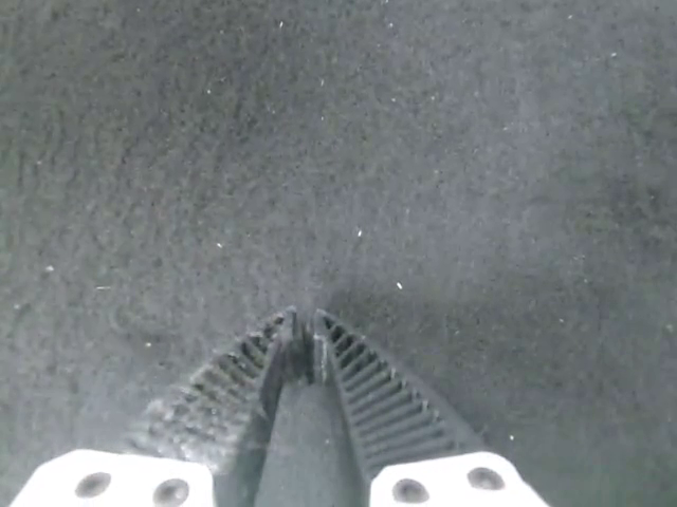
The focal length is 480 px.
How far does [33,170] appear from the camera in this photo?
0.471 feet

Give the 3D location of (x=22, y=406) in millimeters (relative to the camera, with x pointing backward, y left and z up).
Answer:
(-134, 91, -43)

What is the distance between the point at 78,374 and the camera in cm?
13.3

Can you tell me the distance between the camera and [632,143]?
0.159 m

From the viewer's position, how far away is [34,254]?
0.454 feet

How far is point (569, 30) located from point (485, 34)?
0.028 m

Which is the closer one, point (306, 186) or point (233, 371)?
point (233, 371)

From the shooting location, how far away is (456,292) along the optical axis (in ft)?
0.479

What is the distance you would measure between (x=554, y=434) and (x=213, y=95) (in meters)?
0.146

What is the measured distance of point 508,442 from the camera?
5.58 inches

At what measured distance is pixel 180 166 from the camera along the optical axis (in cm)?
14.5

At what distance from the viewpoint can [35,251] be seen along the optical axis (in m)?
0.138

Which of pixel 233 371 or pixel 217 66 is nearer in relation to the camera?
pixel 233 371

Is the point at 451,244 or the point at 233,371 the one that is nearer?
the point at 233,371

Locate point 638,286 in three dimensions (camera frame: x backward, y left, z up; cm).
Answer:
(-15.5, -9.4, -1.1)

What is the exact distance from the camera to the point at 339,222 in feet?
0.478

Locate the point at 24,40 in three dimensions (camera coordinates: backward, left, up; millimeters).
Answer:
(-154, 105, 69)

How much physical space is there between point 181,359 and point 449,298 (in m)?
0.080

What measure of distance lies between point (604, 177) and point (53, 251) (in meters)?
0.173

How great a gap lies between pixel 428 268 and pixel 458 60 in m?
0.072

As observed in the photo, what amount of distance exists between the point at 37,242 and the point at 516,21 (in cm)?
16.5
